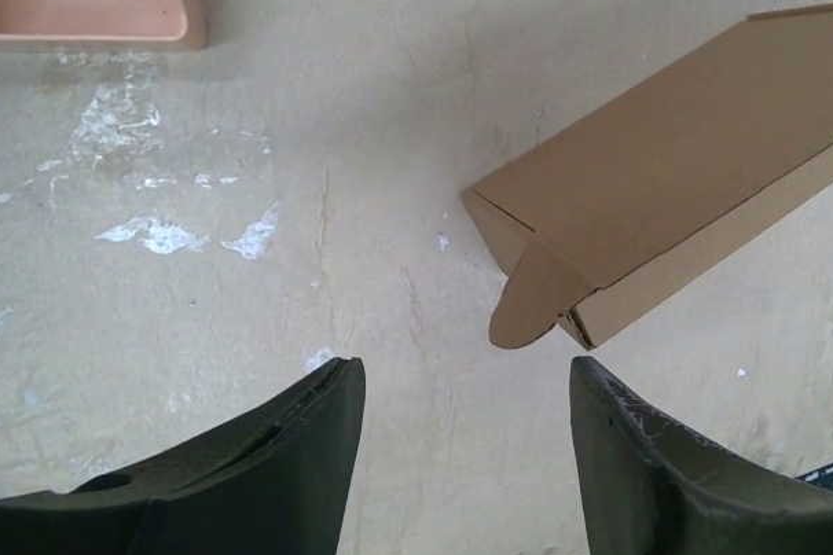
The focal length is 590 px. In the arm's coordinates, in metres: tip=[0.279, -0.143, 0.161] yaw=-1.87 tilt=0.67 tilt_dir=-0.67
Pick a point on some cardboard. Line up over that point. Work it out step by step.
Cardboard: pixel (630, 202)
Spot straight below the gripper: (390, 258)
Error right in the image ≈ 0.067 m
Error up in the image ≈ 0.036 m
Image right, in the arm's axes = (cos(yaw), sin(yaw)) = (cos(-1.87), sin(-1.87)) = (-0.295, -0.956)
Image up, in the arm's axes = (-sin(yaw), cos(yaw)) = (0.956, -0.295)
Move = error right × image right + error up × image up = 0.067 × (-0.295, -0.956) + 0.036 × (0.956, -0.295) = (0.015, -0.075) m
New position = tip + move = (0.279, -0.143) + (0.015, -0.075) = (0.294, -0.218) m
Distance to move = √(0.015² + (-0.075)²) = 0.076 m
Lined up before the move (within 0.02 m)? 0.076 ≥ 0.02, so no
